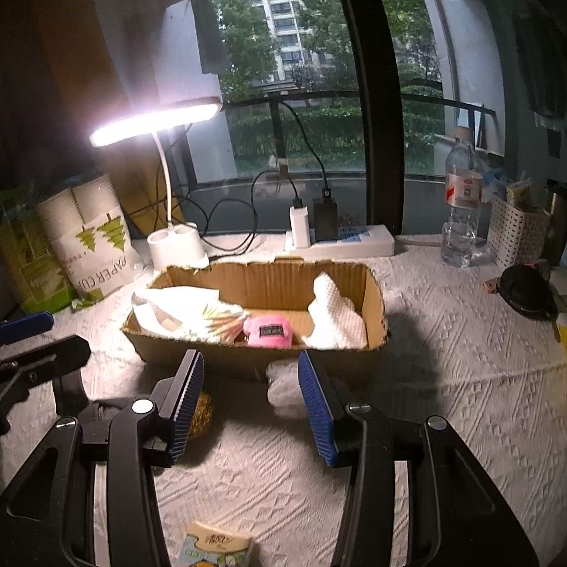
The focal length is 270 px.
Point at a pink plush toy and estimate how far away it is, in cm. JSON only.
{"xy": [270, 331], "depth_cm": 27.3}
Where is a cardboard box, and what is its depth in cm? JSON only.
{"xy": [279, 286], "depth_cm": 32.8}
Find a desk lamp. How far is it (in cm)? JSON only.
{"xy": [178, 244], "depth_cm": 44.2}
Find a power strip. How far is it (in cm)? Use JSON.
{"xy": [374, 240], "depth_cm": 41.0}
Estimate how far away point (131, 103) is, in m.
0.406
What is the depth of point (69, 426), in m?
0.062
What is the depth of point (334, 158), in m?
0.509
